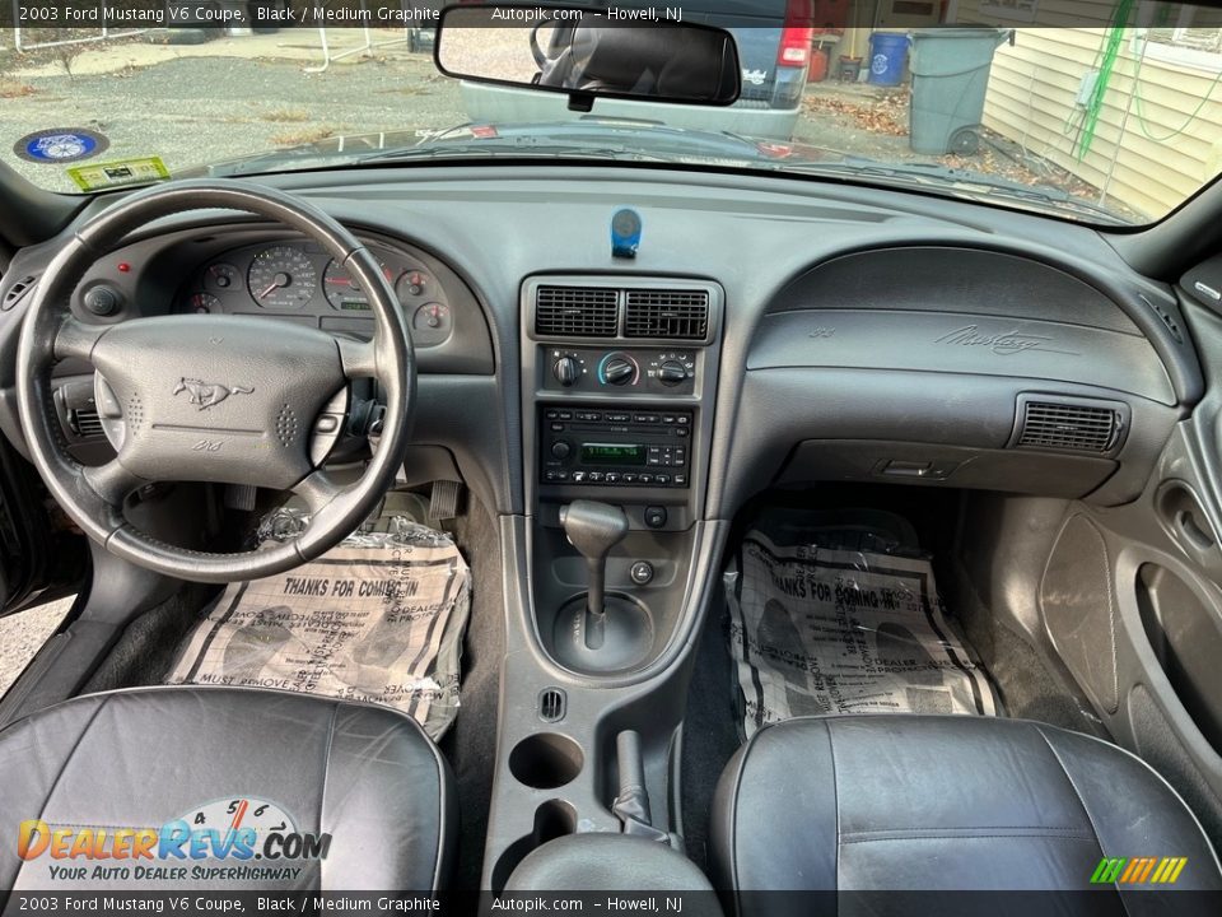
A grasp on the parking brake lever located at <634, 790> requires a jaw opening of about 0.03 meters.
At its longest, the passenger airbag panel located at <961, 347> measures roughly 0.50 meters.
